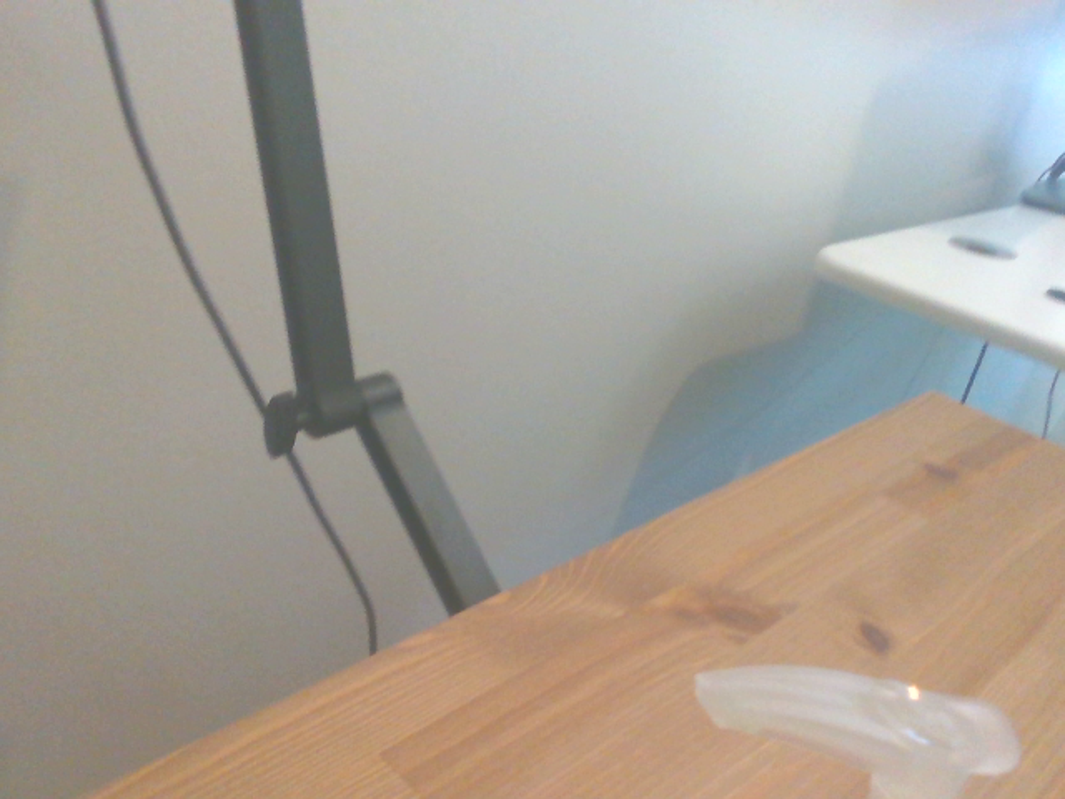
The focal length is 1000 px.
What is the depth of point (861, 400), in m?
1.322
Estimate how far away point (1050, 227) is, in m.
1.212
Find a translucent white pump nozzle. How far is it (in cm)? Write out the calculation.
Location: (866, 718)
Edge pixels: (702, 707), (1017, 763)
Apparent span = √((1017 - 702)² + (763 - 707)²) = 320 px
True span ≈ 12.6 cm
Distance from the camera = focal length · true span / apparent span = 1000 · 12.6 / 320 = 39.4 cm
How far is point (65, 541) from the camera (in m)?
0.618
